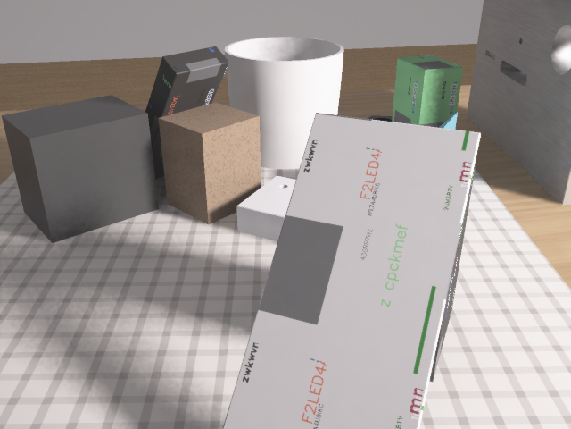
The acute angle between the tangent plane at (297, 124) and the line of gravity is 4 deg.
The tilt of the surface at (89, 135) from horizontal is 90 deg.
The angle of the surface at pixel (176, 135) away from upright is 0 deg.
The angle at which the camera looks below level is 27 deg.
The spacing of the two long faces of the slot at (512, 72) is 0.4 in.
